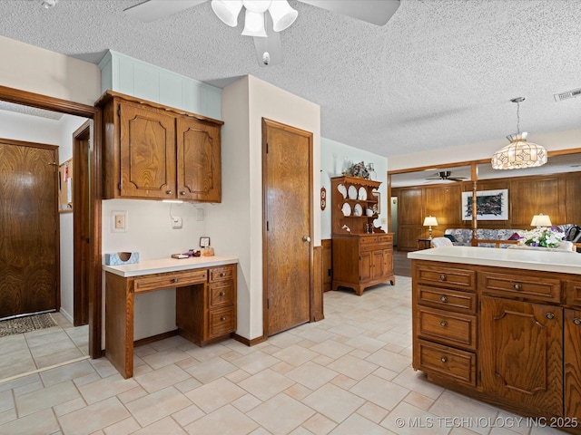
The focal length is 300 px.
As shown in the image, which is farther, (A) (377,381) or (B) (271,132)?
(B) (271,132)

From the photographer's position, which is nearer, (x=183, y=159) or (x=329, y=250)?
(x=183, y=159)

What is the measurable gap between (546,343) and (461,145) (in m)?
4.94

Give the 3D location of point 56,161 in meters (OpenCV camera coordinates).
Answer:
(-3.07, -0.73, 4.00)

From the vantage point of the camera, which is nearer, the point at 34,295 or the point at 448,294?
the point at 448,294

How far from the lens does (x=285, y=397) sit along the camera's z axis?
2076 mm

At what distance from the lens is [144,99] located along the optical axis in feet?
8.84

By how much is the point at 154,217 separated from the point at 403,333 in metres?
2.83

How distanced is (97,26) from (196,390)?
2673 millimetres

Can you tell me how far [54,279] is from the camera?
13.1 ft

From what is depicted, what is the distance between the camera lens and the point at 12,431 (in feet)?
5.72

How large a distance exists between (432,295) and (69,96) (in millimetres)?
3318

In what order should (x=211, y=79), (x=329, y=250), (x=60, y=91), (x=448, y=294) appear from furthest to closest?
(x=329, y=250) → (x=211, y=79) → (x=60, y=91) → (x=448, y=294)

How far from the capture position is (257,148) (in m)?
3.00

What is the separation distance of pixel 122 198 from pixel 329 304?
3039mm

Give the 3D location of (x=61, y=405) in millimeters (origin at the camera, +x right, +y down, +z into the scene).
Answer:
(-1496, 1230, 1990)

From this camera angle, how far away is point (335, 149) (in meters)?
5.55

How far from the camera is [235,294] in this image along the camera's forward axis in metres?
3.03

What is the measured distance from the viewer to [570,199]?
26.4 feet

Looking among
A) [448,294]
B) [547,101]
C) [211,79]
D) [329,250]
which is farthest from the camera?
[329,250]

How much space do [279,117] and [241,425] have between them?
2.72 metres

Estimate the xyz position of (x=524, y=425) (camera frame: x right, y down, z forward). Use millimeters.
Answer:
(1371, 1222, 1788)

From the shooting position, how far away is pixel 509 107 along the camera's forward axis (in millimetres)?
3789
